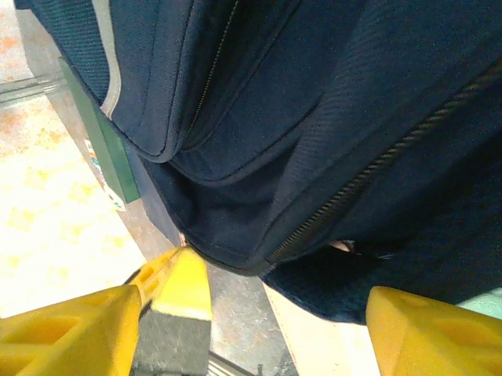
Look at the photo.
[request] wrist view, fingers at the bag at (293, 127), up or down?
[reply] up
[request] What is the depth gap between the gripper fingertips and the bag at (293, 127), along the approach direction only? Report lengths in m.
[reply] 0.044
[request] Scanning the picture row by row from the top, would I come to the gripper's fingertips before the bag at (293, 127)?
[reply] no
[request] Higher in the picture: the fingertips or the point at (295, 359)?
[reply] the fingertips
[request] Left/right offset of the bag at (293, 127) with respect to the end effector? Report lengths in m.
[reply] right: 0.014
